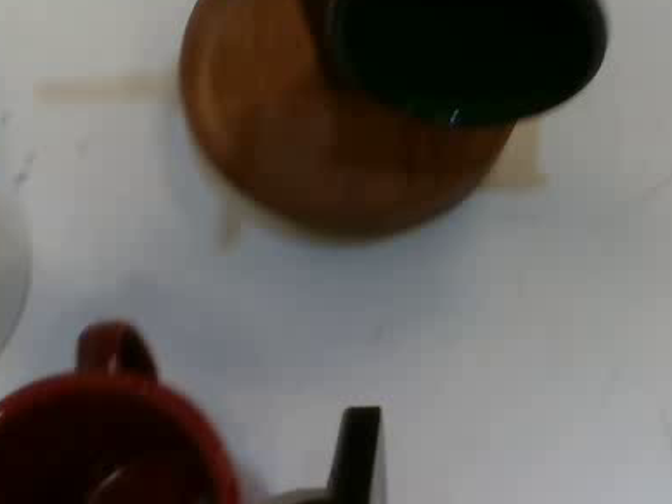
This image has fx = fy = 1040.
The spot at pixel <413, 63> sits 376 mm from the camera.
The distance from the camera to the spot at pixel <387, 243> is 430 mm.
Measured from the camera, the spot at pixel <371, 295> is 423 mm away.
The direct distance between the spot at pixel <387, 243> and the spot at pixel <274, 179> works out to 53 mm.
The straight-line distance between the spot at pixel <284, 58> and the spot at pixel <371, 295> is 110 mm.
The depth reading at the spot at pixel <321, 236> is 437 mm.
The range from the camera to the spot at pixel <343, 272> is 429 mm.
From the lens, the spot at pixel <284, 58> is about 451 mm away.
